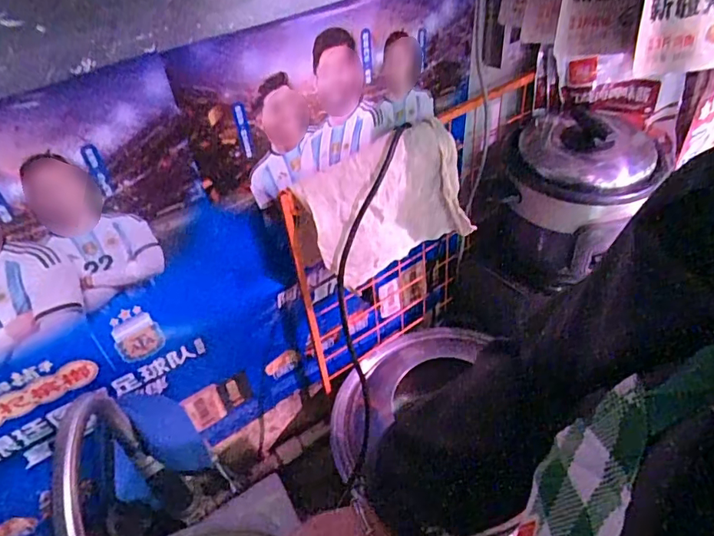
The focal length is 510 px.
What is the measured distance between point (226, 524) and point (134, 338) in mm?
367

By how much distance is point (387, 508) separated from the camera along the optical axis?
66.8 centimetres

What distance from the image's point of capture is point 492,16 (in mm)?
638

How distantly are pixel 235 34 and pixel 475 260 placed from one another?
0.50 metres

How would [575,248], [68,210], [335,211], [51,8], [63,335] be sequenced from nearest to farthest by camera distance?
[51,8]
[68,210]
[63,335]
[335,211]
[575,248]

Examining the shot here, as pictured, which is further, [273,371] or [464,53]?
[273,371]

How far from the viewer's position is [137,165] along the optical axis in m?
0.50

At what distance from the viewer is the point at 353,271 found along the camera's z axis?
25.89 inches

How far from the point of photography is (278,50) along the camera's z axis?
0.52 metres

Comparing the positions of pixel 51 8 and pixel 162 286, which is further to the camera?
pixel 162 286

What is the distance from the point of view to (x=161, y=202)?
538 mm

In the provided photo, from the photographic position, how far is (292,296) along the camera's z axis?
0.72 metres

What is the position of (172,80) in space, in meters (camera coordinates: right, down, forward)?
(-0.173, -0.176, 0.482)

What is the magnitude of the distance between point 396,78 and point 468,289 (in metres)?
0.39

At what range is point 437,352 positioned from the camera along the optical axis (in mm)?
817

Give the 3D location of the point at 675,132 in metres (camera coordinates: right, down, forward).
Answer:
(0.461, -0.196, 0.743)

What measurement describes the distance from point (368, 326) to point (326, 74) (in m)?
0.44

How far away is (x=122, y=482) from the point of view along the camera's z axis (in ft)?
1.93

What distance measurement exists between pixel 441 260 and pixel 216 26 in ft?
1.68

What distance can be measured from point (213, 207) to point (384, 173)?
0.21 metres

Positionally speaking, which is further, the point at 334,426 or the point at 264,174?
the point at 334,426

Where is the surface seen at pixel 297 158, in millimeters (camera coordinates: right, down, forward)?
(-72, -132, 618)

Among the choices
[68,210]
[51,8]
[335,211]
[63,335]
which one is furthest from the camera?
[335,211]
